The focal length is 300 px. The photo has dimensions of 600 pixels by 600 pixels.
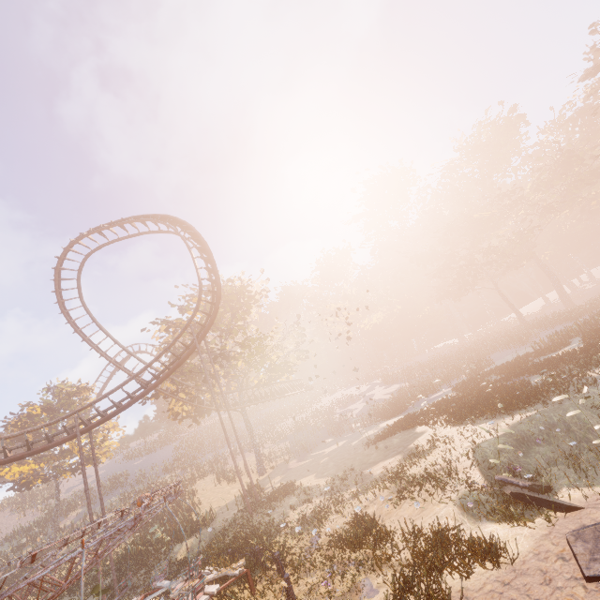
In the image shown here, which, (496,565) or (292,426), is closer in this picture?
(496,565)

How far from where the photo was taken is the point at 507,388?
17.0 meters

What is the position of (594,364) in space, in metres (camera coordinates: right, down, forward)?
(13.24, 2.88, 13.47)

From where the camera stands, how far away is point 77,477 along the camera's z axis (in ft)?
180

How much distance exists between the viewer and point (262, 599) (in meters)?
9.09

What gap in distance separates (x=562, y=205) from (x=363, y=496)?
58253mm

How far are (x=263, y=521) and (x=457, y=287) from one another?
49460mm

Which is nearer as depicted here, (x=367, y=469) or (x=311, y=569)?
(x=311, y=569)

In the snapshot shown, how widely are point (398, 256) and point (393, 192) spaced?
12959mm

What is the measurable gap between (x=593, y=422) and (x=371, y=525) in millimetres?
8108

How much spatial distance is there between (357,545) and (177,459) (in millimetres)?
44691

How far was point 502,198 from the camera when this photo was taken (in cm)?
4684

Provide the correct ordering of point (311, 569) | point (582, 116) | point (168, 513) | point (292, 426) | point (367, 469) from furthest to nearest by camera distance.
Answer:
point (582, 116) → point (292, 426) → point (168, 513) → point (367, 469) → point (311, 569)

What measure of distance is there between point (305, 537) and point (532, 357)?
23.2m

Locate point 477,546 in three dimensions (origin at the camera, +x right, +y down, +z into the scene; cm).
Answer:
(414, 574, 700)

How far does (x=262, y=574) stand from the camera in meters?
9.76

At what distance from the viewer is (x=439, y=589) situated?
6398 mm

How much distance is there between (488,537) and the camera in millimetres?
7594

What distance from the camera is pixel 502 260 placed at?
48844 mm

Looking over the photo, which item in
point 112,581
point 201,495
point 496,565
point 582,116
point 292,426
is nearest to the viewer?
point 496,565

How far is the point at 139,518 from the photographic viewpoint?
23.1 ft

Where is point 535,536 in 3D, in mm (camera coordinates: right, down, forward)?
(5391, 5412, 6859)

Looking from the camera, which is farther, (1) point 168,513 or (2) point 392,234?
(2) point 392,234
